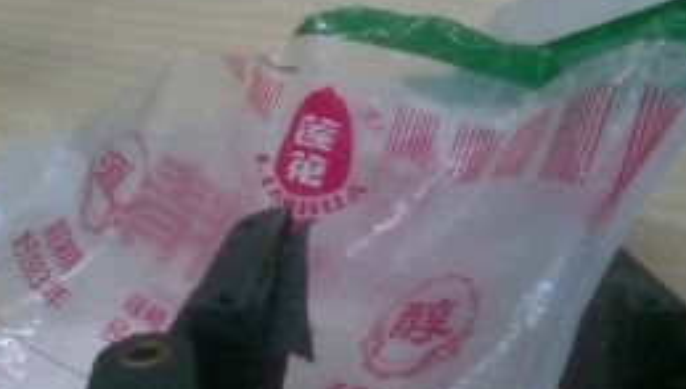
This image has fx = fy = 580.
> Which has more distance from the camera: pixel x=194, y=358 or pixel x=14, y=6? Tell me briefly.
Comparing how far pixel x=14, y=6 and pixel x=194, y=358 are from the camera, the farther is pixel x=14, y=6.
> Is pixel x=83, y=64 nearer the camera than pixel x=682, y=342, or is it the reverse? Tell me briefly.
Comparing pixel x=83, y=64 and pixel x=682, y=342, the smaller distance from the camera belongs to pixel x=682, y=342.
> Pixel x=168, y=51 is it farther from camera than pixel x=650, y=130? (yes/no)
Yes.
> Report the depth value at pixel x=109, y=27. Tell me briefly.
The z-distance from the camera to pixel x=109, y=27 is 9.7 inches.
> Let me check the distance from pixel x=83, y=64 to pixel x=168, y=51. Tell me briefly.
The distance separating pixel x=83, y=64 and pixel x=168, y=51 is roughly 1.5 inches.
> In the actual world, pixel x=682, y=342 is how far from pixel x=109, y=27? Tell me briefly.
A string stretched from pixel x=682, y=342 to pixel x=109, y=27 would measure 9.5 inches.
